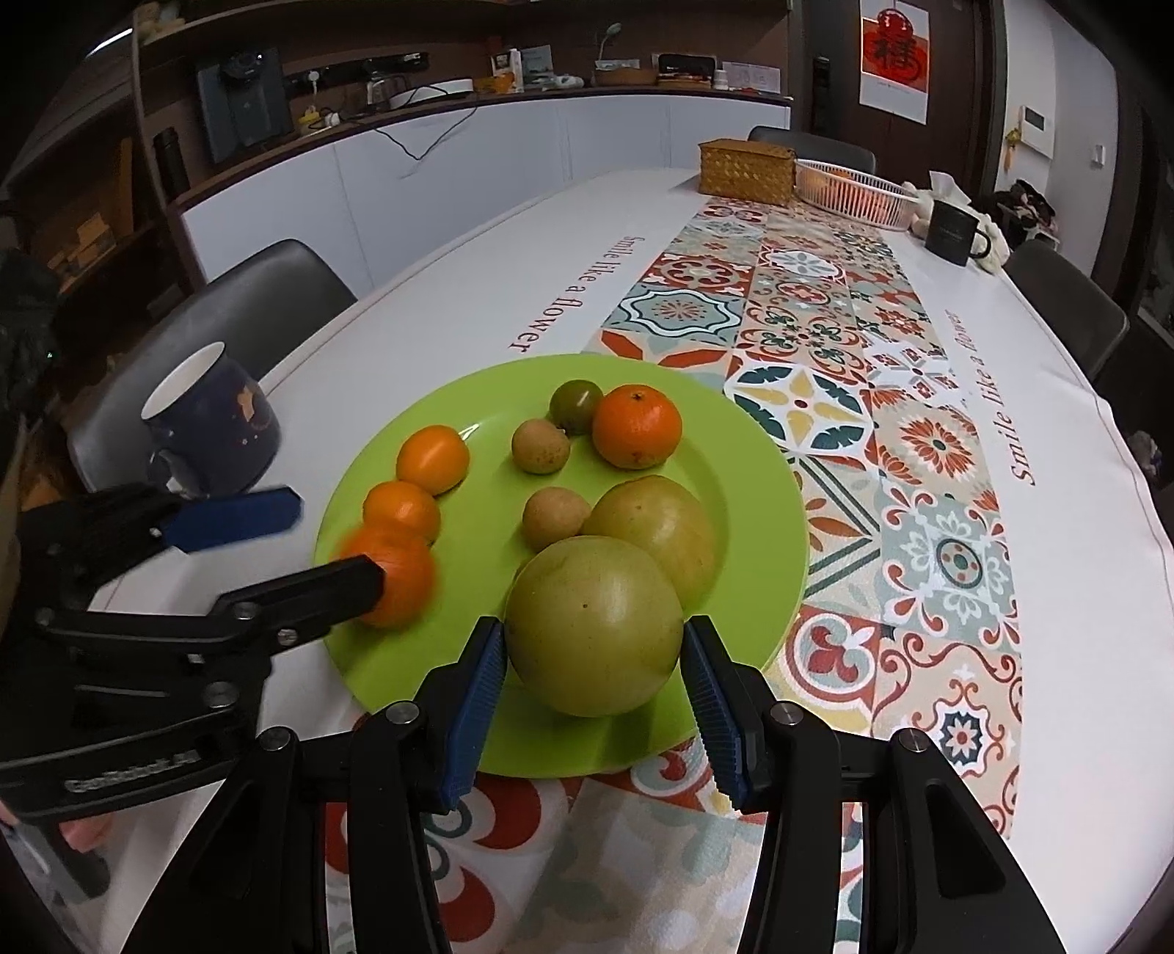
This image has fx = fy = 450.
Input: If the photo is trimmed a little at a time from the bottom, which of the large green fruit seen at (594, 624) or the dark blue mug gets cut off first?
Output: the large green fruit
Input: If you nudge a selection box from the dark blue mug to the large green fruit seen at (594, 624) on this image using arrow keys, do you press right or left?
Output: right
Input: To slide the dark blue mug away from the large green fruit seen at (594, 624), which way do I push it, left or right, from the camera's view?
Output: left
